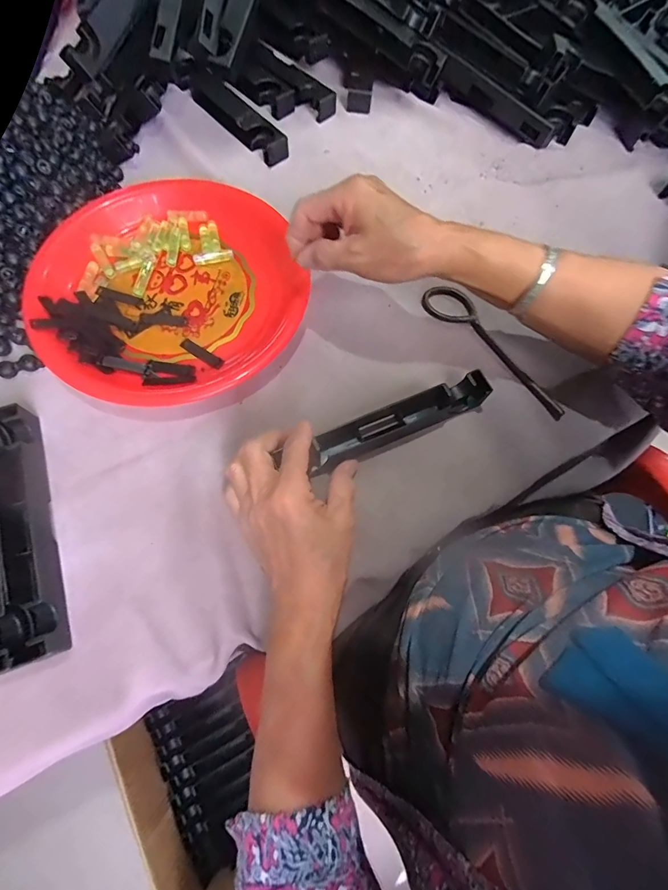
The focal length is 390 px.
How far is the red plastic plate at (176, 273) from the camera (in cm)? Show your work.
Edges: (21, 293), (310, 291)
Actual size ~ 28.0 cm
Size in the image = sqrt((310 - 21)**2 + (293 - 291)**2) = 289 px
Distance from the camera = focal length * actual size / size in the image = 390 * 28.0 / 289 = 37.8 cm
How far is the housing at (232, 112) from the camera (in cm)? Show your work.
Edges: (191, 76), (285, 159)
Actual size ~ 15.0 cm
Size in the image = sqrt((285 - 191)**2 + (159 - 76)**2) = 125 px
Distance from the camera = focal length * actual size / size in the image = 390 * 15.0 / 125 = 46.8 cm
